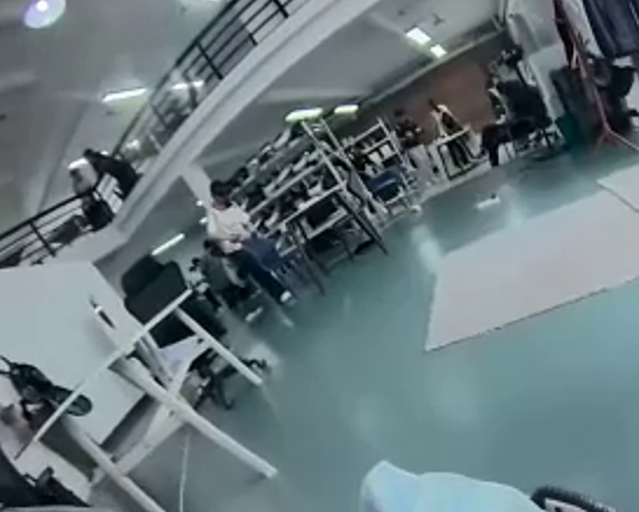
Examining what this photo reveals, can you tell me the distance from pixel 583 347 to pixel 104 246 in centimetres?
753.3

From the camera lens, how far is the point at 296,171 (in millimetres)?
5153

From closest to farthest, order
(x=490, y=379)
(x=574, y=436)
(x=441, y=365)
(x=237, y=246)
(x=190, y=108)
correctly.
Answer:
(x=574, y=436) < (x=490, y=379) < (x=441, y=365) < (x=237, y=246) < (x=190, y=108)

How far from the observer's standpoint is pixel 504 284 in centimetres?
142.5

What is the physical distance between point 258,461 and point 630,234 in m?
1.823

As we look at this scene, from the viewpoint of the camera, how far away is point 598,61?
193.9 centimetres

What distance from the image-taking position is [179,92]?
18.425ft

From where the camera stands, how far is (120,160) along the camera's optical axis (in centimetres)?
648.1

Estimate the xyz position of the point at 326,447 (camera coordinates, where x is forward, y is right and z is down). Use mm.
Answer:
(1207, 1, 706)

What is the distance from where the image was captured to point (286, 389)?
6.367ft

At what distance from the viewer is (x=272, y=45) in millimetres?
4301

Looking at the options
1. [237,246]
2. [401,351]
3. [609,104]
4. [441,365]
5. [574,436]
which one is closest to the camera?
[574,436]

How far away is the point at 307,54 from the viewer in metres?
4.468

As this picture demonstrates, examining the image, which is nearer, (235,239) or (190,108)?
(235,239)

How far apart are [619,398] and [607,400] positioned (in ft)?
0.098

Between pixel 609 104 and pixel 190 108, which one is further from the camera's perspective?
pixel 190 108

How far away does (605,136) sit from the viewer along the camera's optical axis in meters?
2.182

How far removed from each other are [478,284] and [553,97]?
10.121 feet

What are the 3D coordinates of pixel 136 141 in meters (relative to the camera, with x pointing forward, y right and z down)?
(6.359, -3.201, -2.080)

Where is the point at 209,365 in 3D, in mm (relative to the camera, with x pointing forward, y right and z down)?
(2656, -861, 796)

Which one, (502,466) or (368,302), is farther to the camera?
(368,302)

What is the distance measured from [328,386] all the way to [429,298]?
27.49 inches

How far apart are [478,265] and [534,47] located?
3.111m
